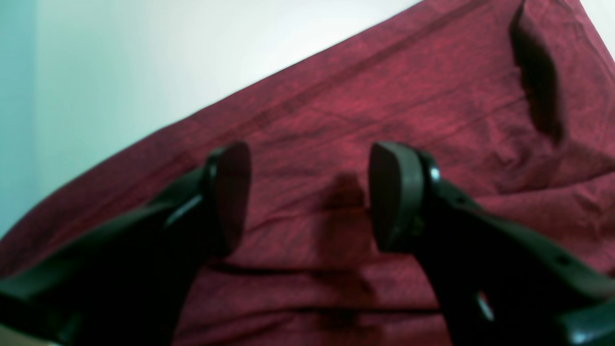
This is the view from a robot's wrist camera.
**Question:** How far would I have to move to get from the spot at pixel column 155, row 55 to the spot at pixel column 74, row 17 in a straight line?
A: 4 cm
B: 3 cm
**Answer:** A

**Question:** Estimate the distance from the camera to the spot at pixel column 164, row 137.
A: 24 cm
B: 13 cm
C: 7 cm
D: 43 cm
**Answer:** B

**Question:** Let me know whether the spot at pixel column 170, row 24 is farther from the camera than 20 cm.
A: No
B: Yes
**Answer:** A

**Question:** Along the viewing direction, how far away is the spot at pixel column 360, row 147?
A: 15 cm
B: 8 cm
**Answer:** A

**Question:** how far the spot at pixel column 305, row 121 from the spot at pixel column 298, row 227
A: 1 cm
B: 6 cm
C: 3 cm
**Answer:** B

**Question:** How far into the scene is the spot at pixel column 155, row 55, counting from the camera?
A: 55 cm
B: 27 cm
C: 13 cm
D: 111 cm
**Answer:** C

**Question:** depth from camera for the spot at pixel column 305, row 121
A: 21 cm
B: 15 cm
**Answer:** B

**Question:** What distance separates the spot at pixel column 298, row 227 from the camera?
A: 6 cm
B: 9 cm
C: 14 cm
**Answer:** C

